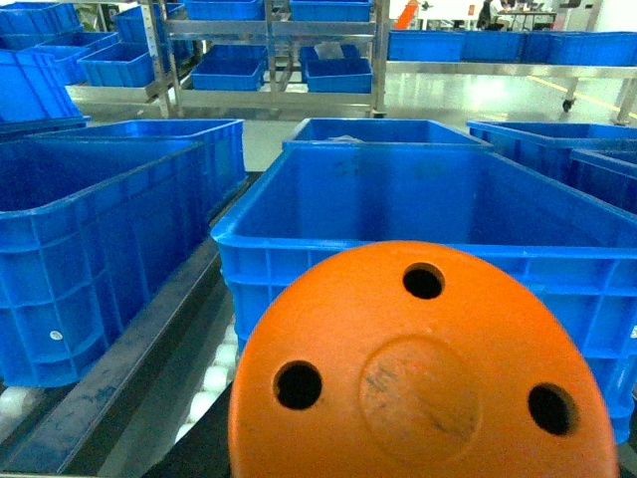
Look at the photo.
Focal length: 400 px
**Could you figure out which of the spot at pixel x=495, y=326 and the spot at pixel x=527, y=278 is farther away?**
the spot at pixel x=527, y=278

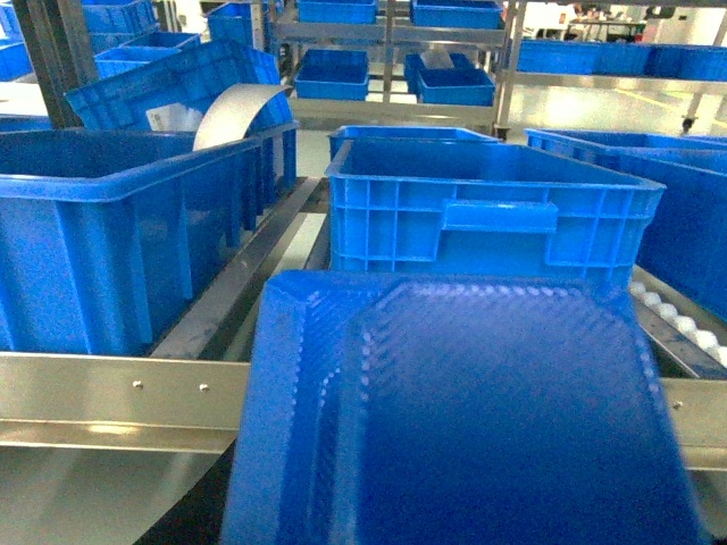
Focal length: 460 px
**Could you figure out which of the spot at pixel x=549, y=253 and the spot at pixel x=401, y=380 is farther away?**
the spot at pixel x=549, y=253

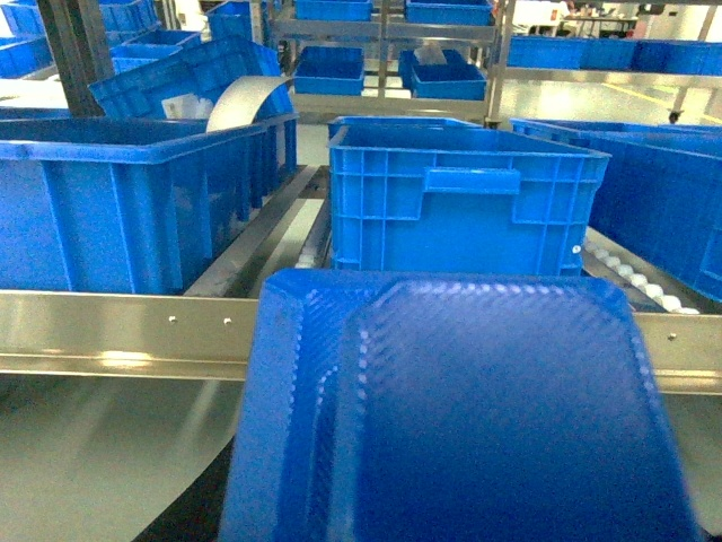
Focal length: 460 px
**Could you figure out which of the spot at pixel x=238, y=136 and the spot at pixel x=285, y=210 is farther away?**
the spot at pixel x=285, y=210

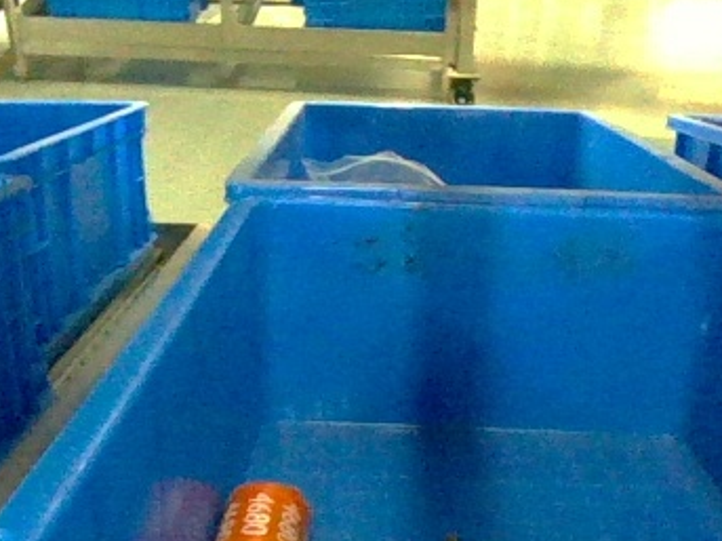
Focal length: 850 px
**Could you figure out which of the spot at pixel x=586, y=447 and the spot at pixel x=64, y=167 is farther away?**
the spot at pixel x=64, y=167

